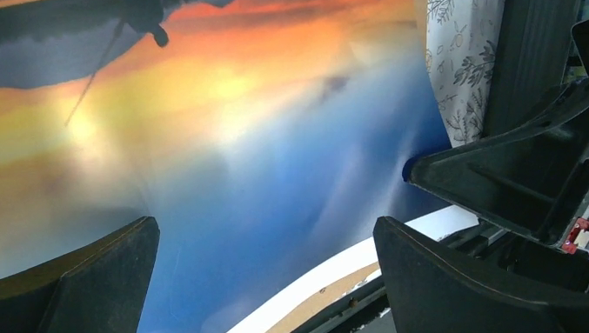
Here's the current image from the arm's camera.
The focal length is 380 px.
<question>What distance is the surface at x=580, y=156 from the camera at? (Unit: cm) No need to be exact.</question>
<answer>22 centimeters</answer>
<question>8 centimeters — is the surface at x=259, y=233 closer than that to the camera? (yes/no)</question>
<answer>no</answer>
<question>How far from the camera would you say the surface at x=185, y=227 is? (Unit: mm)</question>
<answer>163 millimeters</answer>
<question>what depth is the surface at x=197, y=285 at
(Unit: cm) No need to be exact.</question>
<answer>17 centimeters</answer>
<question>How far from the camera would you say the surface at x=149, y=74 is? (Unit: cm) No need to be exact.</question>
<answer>14 centimeters</answer>
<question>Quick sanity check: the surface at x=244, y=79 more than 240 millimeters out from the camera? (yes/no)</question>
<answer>no</answer>
